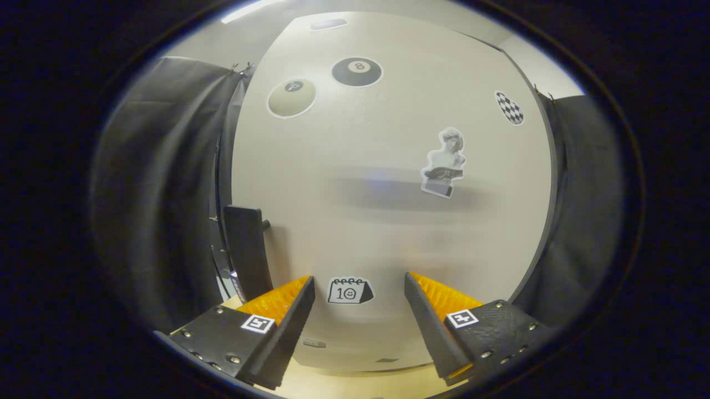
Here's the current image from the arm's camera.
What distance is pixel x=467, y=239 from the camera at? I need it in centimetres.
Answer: The camera is 13.8 cm from pixel x=467, y=239.
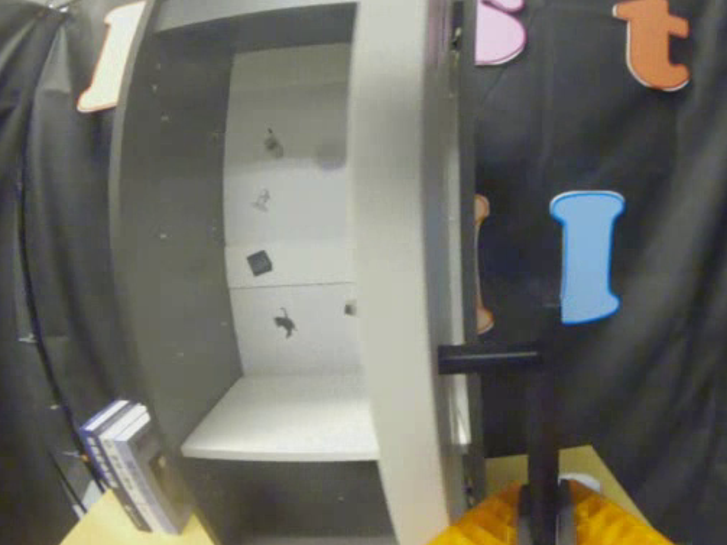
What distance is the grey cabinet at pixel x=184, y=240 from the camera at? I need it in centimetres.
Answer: The camera is 65.2 cm from the grey cabinet at pixel x=184, y=240.
